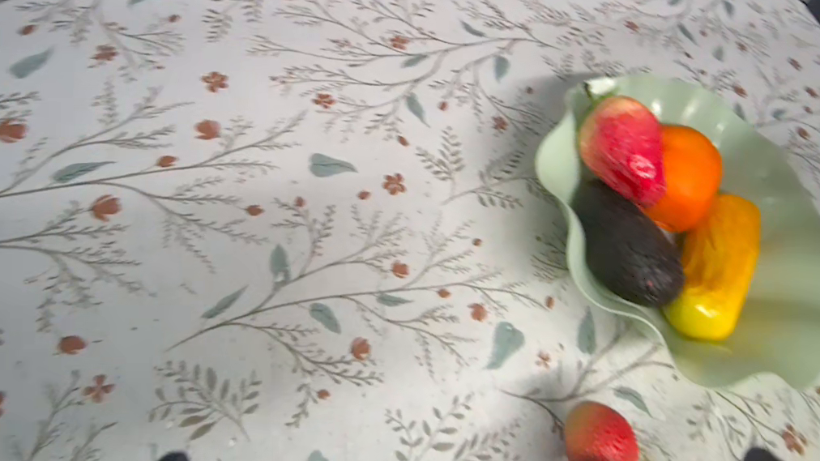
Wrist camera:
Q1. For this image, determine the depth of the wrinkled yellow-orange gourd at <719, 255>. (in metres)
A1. Around 0.374 metres.

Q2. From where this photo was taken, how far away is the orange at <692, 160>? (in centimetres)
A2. Around 38.1 centimetres.

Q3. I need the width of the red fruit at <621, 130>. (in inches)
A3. About 2.4 inches, judging by the image.

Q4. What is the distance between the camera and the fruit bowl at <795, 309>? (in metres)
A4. Somewhere near 0.372 metres.

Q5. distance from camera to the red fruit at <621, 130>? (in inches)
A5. Its depth is about 13.8 inches.

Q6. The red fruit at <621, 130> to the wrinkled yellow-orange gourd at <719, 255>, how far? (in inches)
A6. Approximately 4.4 inches.

